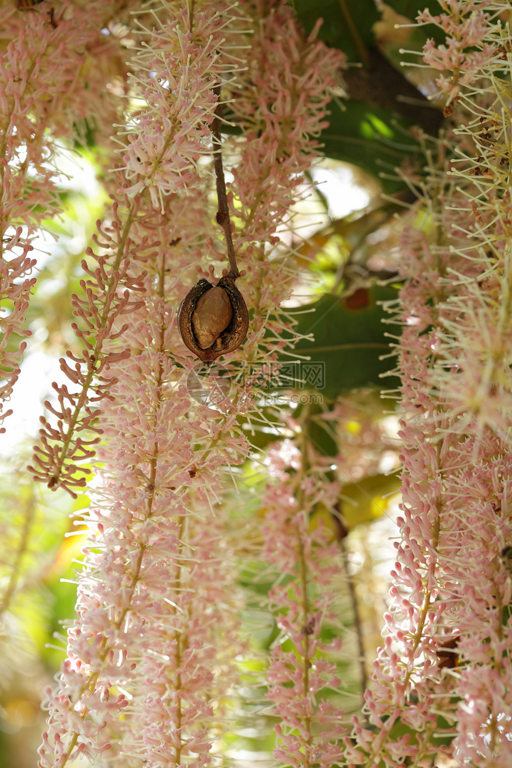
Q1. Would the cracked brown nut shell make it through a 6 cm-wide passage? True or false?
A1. true

